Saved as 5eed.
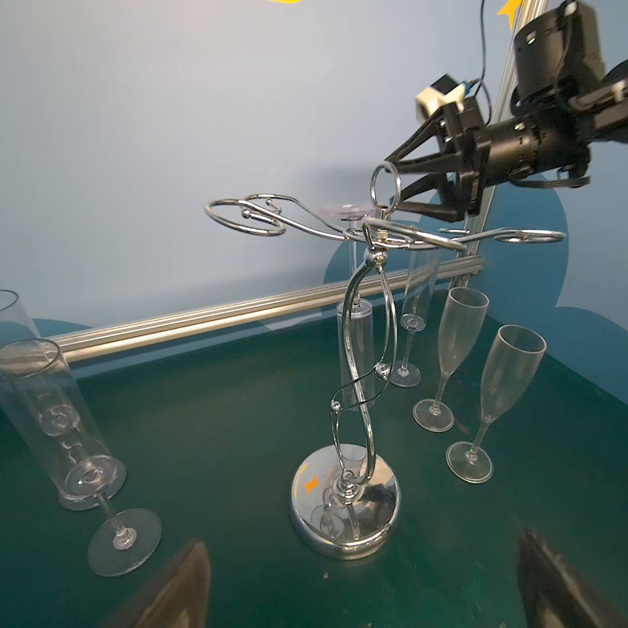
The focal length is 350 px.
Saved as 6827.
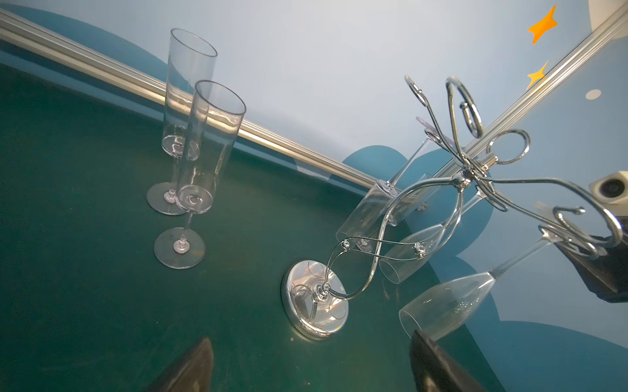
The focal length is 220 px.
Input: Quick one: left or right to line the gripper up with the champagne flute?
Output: Left.
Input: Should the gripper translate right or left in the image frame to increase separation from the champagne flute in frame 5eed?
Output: Left.
